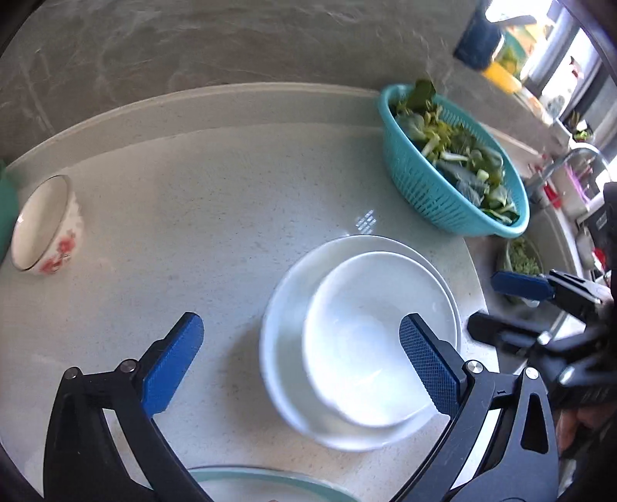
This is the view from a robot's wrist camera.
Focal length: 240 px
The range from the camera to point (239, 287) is 20.8 centimeters.
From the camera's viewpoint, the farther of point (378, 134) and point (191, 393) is point (378, 134).
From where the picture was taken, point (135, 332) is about 16.8 centimeters away.
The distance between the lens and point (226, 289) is 20.5 centimeters.
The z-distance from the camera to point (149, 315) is 17.8 centimeters.
